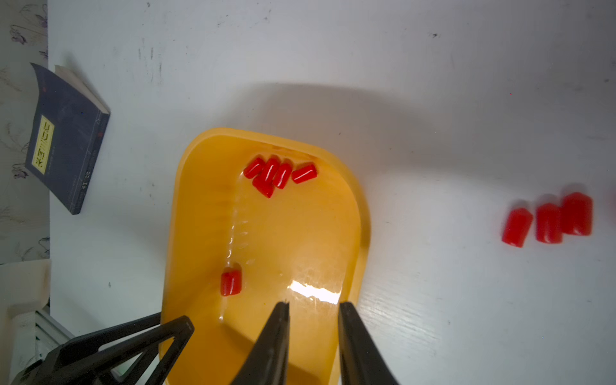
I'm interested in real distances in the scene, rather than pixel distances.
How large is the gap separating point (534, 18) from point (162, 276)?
16.64 inches

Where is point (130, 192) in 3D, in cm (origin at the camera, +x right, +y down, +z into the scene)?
(-24.6, 0.2, 29.8)

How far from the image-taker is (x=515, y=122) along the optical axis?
146 millimetres

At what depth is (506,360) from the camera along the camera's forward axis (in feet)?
0.51

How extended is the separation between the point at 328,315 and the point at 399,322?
61 mm

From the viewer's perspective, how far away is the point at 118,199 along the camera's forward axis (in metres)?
0.31

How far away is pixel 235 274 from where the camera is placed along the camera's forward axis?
0.761ft

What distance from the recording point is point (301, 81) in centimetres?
19.9

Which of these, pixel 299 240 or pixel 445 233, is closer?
pixel 445 233

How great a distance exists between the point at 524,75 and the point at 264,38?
0.21 meters

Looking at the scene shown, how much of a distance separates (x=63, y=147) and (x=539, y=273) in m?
0.57

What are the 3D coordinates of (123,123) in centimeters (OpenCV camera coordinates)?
(-25.4, -8.6, 29.5)

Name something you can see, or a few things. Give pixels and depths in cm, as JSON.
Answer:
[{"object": "table", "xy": [333, 106], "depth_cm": 19.0}, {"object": "storage box", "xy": [313, 291], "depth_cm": 20.4}]

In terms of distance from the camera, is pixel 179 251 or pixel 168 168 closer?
pixel 179 251

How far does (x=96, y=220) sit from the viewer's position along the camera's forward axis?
0.33m

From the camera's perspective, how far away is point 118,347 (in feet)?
0.49

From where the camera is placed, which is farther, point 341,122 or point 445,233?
point 341,122

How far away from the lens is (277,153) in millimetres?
207
